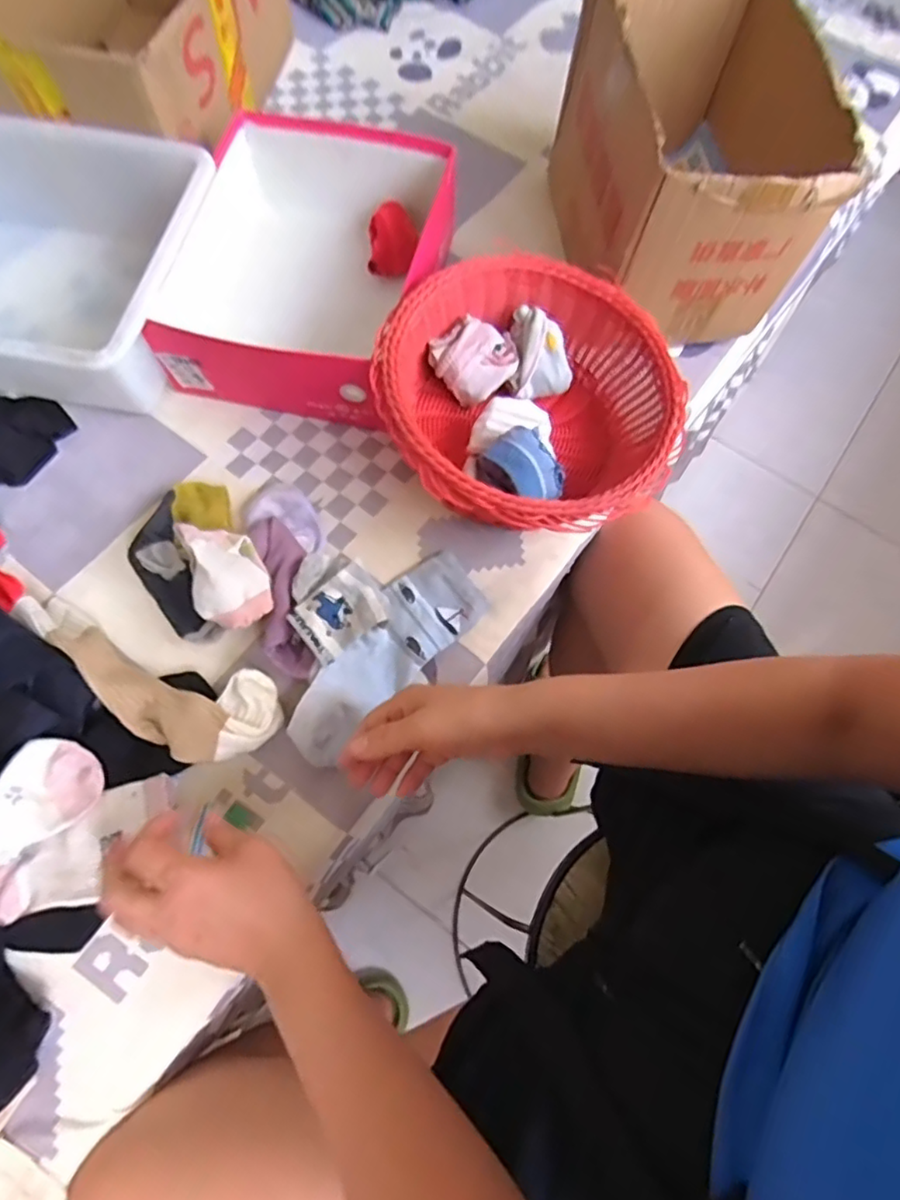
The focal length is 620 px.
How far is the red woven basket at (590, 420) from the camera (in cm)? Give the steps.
Edge pixels: (372, 392), (687, 392)
Actual size ~ 30.2 cm
Apparent size = 687 - 372 = 315 px
Distance from the camera = focal length * actual size / apparent size = 620 * 30.2 / 315 = 59.4 cm
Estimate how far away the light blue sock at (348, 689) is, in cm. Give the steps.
Edge pixels: (296, 748), (403, 646)
Actual size ~ 12.6 cm
Apparent size = sqrt((403 - 296)**2 + (748 - 646)**2) = 148 px
Distance from the camera = focal length * actual size / apparent size = 620 * 12.6 / 148 = 52.8 cm
